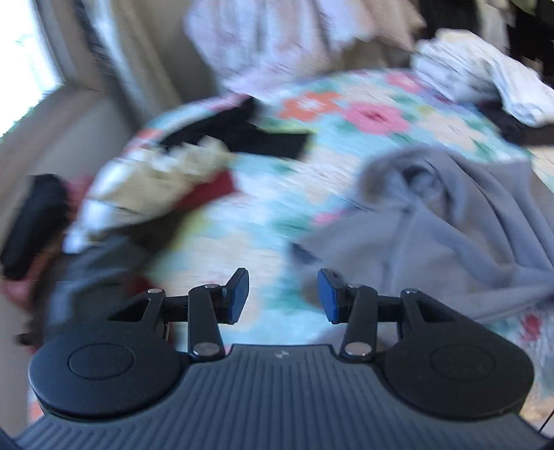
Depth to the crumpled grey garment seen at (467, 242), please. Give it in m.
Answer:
about 0.263 m
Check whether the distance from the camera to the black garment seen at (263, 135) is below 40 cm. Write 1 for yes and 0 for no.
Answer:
0
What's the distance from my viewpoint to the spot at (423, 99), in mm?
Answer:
about 587 mm
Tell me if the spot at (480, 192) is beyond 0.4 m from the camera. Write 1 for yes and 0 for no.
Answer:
0
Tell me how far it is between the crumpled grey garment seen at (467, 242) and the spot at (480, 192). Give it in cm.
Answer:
about 7.8 cm
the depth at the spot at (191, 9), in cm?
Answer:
about 77.9 cm
